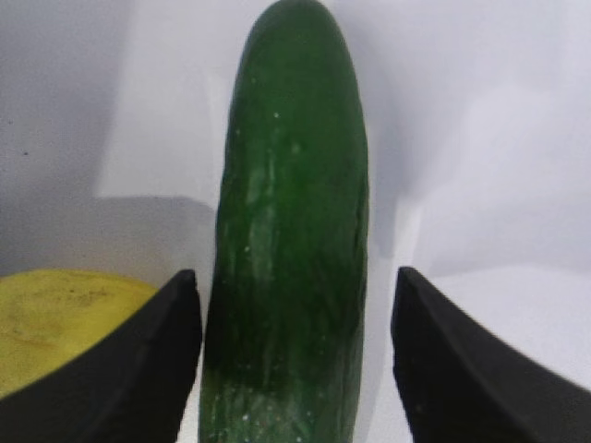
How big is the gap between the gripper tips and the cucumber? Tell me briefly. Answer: From the fingertips, the distance to the cucumber comes to 2.8 cm.
